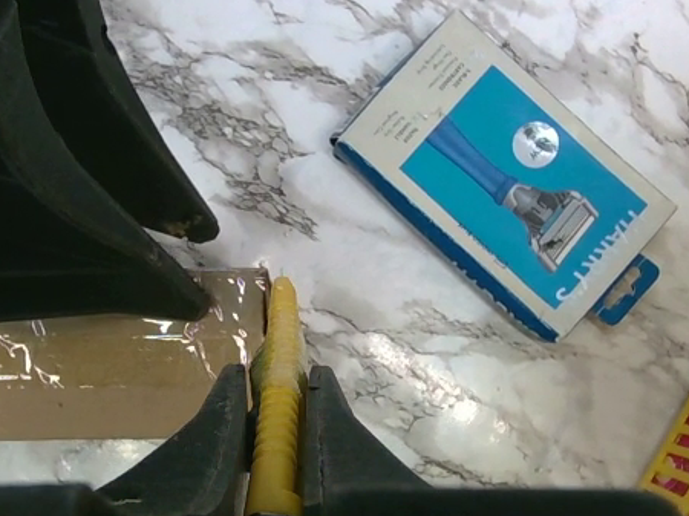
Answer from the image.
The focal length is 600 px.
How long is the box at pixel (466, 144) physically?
about 215 mm
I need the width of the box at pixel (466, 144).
about 120 mm
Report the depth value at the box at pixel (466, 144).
about 379 mm
